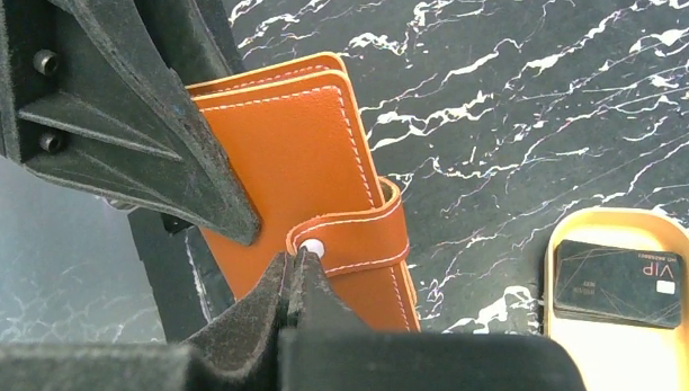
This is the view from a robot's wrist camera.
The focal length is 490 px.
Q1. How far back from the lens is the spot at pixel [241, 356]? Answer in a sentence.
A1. It's roughly 71 mm from the lens.

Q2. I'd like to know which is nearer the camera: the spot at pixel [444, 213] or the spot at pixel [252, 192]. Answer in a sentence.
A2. The spot at pixel [252, 192] is nearer the lens.

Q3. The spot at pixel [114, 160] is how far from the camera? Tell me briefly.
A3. Close to 158 mm.

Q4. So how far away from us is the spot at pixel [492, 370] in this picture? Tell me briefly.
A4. About 32 mm from the camera.

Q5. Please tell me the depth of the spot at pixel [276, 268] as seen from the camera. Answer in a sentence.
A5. The camera is 123 mm from the spot at pixel [276, 268].

